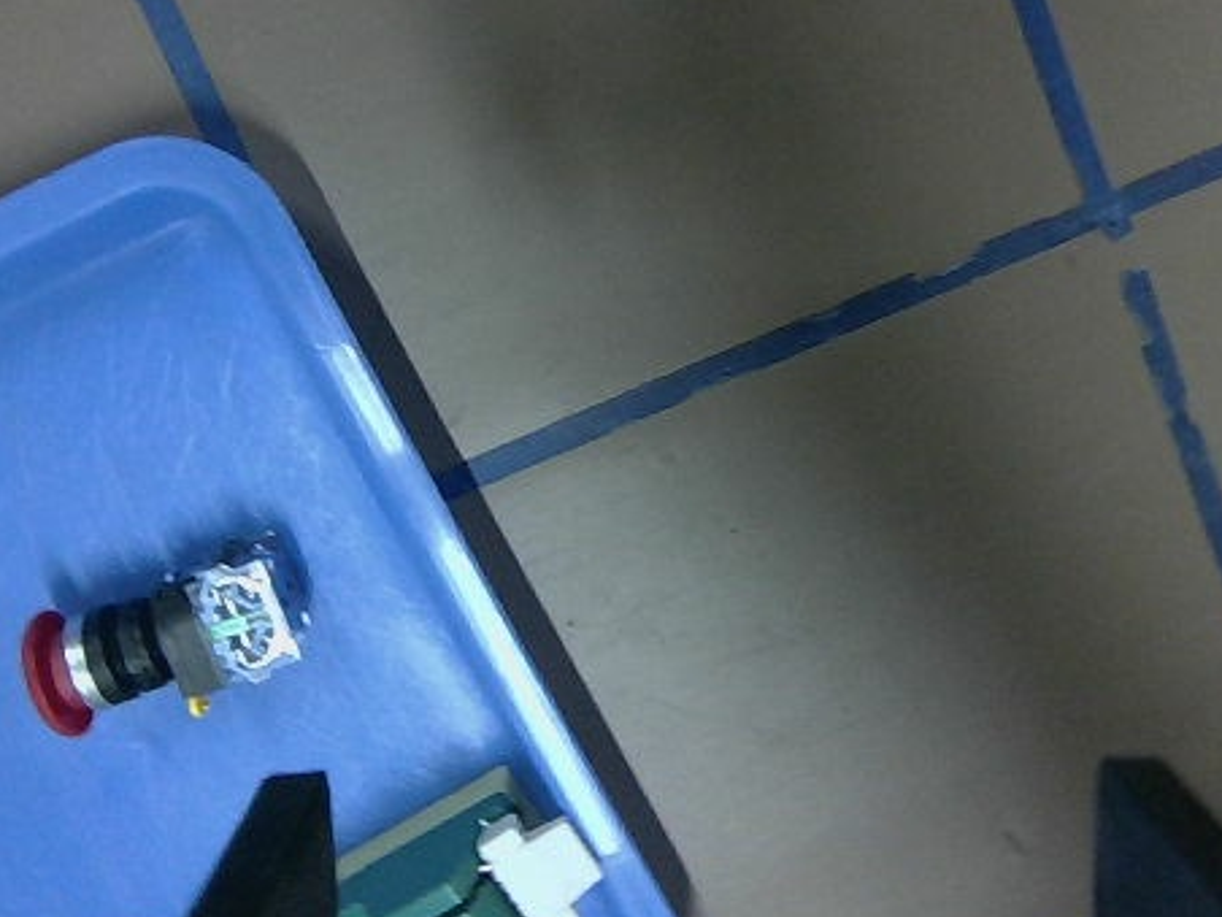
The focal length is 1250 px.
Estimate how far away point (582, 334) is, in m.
0.39
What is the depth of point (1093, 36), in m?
0.38
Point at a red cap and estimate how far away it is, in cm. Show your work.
Pixel: (55, 696)
Edges: (34, 617), (71, 733)
Size in the image = √((71 - 34)² + (733 - 617)²) = 122 px
Real size ≈ 3.6 cm
Distance from the camera = focal length × real size / size in the image = 1250 × 3.6 / 122 = 36.9 cm
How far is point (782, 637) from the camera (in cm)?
41.4
